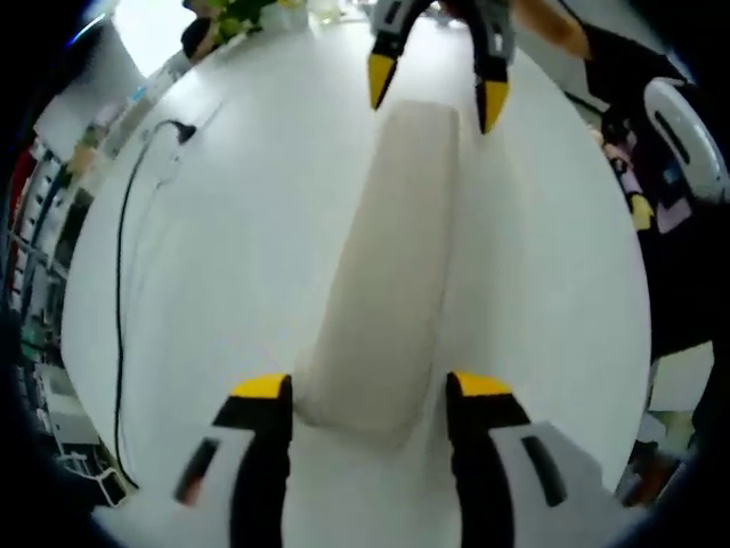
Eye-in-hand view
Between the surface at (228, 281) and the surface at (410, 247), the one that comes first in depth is the surface at (410, 247).
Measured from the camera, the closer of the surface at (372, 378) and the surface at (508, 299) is the surface at (372, 378).
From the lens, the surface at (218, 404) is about 12.7cm away.
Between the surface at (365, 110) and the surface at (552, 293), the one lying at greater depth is the surface at (365, 110).
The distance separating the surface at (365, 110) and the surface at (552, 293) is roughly 23.3cm.
